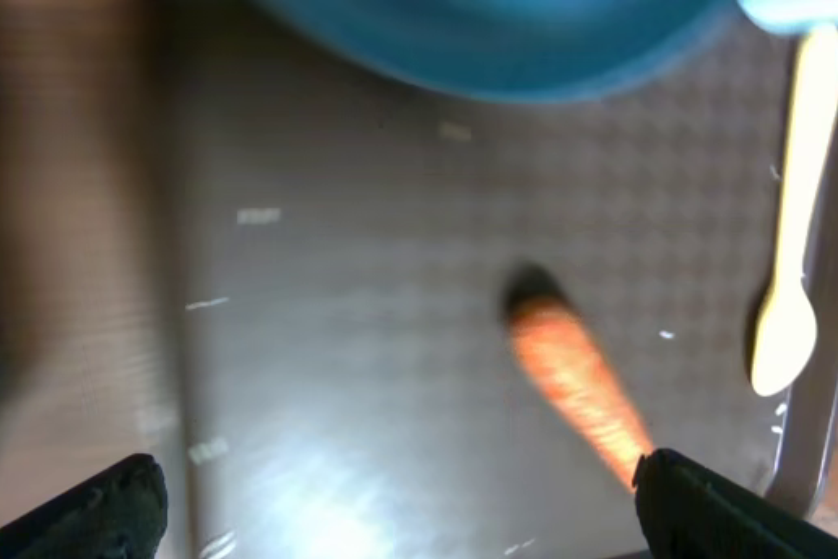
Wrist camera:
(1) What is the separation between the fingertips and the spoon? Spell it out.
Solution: Twenty-four centimetres.
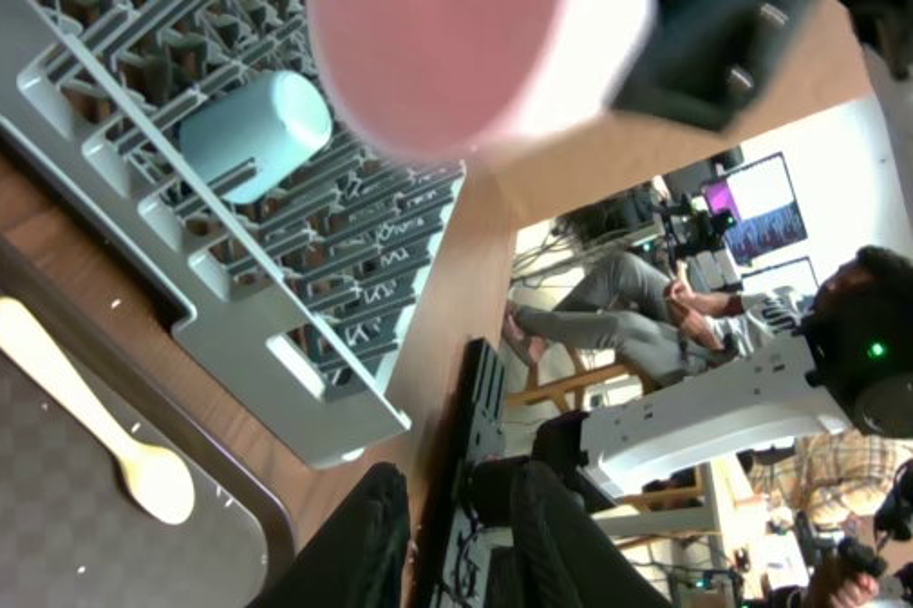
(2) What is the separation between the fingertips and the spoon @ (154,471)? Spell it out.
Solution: Thirty centimetres.
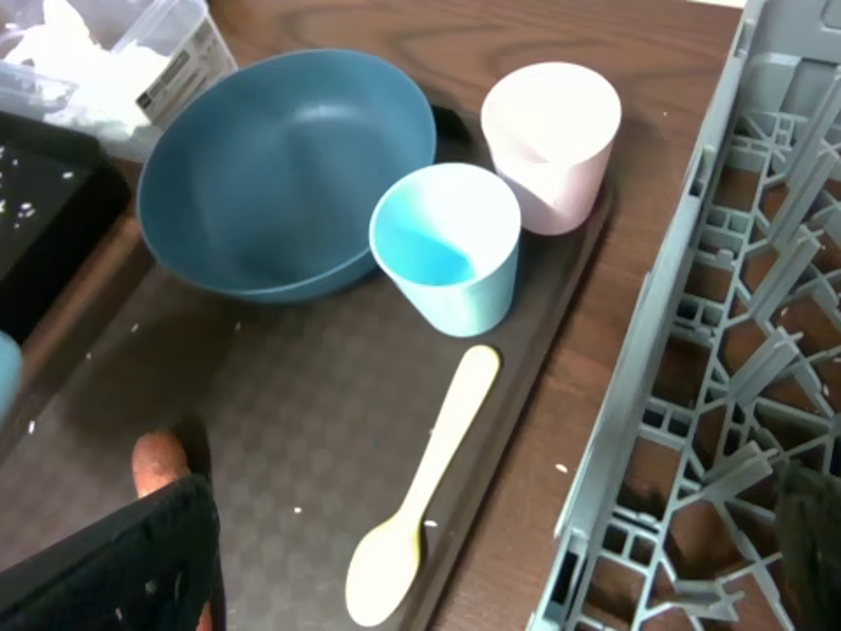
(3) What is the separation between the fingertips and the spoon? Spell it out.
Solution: Twenty-two centimetres.
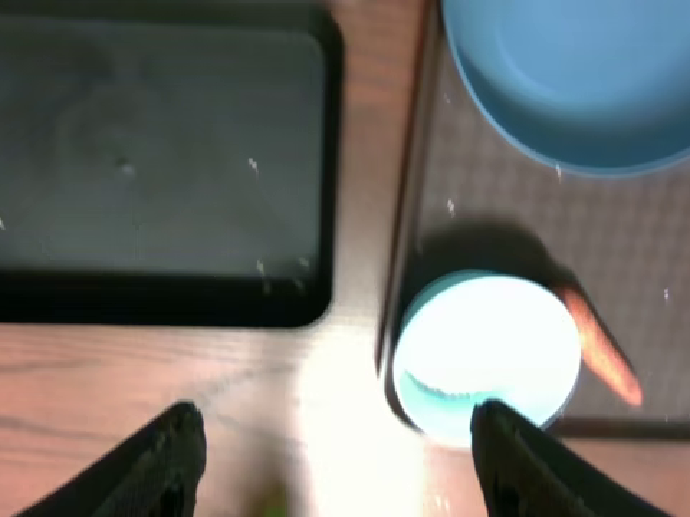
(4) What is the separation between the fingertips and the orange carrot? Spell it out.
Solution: Thirty-three centimetres.
